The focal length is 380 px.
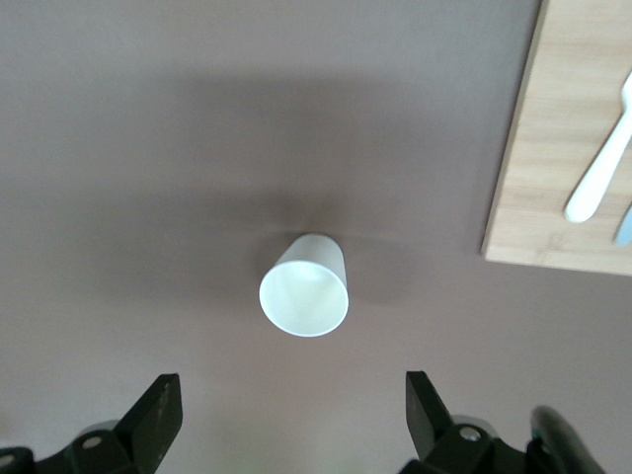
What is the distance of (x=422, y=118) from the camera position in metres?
0.329

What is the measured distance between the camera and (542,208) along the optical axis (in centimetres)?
33.3

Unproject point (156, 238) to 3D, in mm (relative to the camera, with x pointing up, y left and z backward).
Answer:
(0, 175, -412)

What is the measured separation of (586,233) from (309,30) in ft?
0.977

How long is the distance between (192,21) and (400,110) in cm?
19.2

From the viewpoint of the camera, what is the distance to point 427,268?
0.385m

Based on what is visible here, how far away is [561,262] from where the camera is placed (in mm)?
350

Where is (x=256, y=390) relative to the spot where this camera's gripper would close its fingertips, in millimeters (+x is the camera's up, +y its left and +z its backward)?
(-134, 68, -320)

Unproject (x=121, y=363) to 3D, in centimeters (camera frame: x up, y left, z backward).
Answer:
(-16.4, 25.7, -49.6)

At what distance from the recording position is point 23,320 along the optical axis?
0.488 meters

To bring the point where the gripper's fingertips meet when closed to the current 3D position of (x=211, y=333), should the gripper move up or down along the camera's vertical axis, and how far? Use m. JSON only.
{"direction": "down", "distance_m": 0.053}

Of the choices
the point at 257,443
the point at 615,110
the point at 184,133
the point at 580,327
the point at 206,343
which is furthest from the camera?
the point at 257,443

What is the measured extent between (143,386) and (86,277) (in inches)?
6.65

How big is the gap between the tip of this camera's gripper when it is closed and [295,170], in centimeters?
23.4

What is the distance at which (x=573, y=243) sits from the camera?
0.342m

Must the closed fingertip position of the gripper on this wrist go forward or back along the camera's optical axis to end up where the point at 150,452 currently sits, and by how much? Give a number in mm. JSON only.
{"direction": "back", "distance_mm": 41}

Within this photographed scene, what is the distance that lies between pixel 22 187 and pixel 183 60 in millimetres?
236

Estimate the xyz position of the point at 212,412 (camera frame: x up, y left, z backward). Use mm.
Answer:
(-233, 142, -510)

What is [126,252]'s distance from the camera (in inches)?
16.72

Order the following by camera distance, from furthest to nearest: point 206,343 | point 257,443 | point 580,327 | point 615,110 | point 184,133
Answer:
point 257,443 > point 206,343 > point 580,327 > point 184,133 > point 615,110

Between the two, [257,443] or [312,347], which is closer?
[312,347]

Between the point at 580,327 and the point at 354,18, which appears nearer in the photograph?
the point at 354,18

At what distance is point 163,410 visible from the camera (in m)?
0.132

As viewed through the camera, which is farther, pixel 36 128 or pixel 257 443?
pixel 257 443

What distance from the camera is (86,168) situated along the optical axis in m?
0.390

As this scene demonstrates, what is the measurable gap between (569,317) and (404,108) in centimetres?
27.0

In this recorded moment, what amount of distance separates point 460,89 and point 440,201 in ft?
0.323
